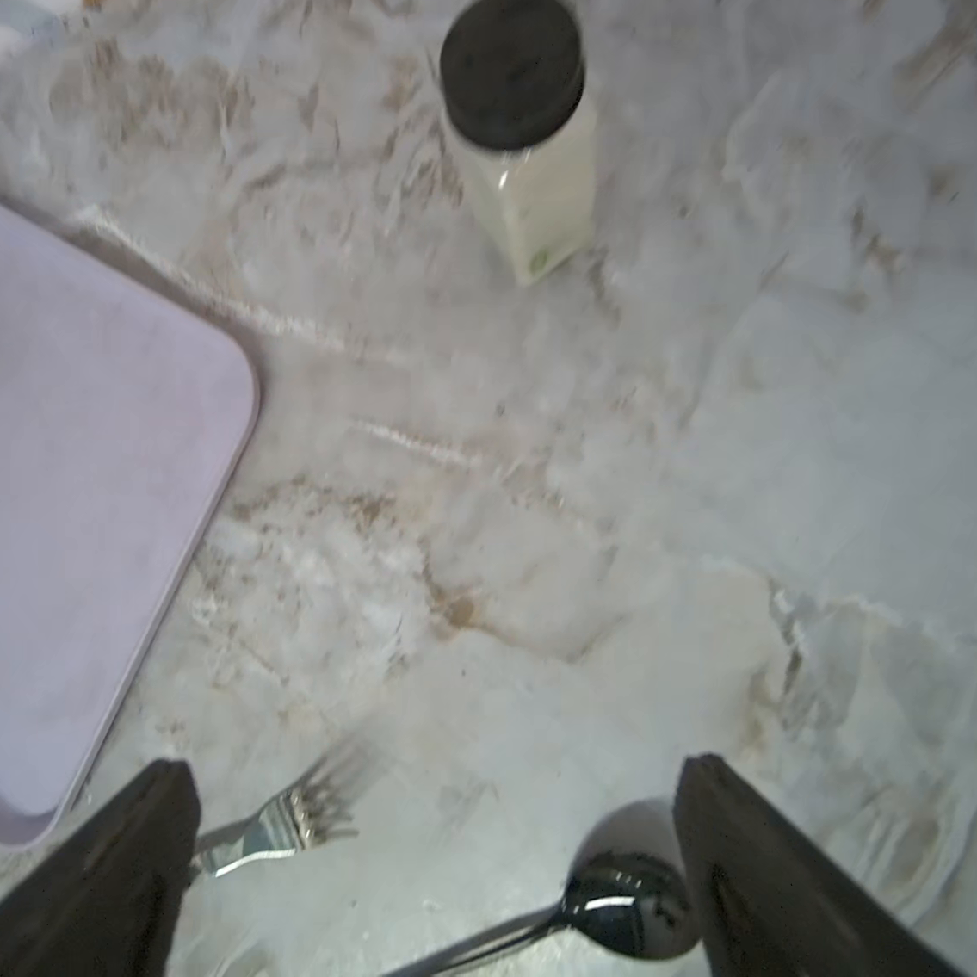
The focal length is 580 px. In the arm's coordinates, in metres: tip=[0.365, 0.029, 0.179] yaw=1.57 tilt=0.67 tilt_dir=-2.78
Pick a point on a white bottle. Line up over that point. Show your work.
White bottle: pixel (522, 149)
Spot straight below the gripper: (543, 644)
Error right in the picture ~ 0.006 m (as if seen from straight overhead; perspective puts the point's pixel left of the landing spot)
Error up in the picture ~ 0.151 m
Picture right, in the arm's axes = (cos(yaw), sin(yaw)) = (cos(1.57), sin(1.57)) = (0.001, 1.000)
Picture up, in the arm's axes = (-sin(yaw), cos(yaw)) = (-1.000, 0.001)
Move = error right * picture right + error up * picture up = 0.006 * (0.001, 1.000) + 0.151 * (-1.000, 0.001) = (-0.151, 0.006) m
Target = tip + move = (0.365, 0.029) + (-0.151, 0.006) = (0.214, 0.035) m
Length of the move = sqrt((-0.151)**2 + 0.006**2) = 0.151 m
Lined up before moving (within 0.02 m)? 0.151 >= 0.02, so no
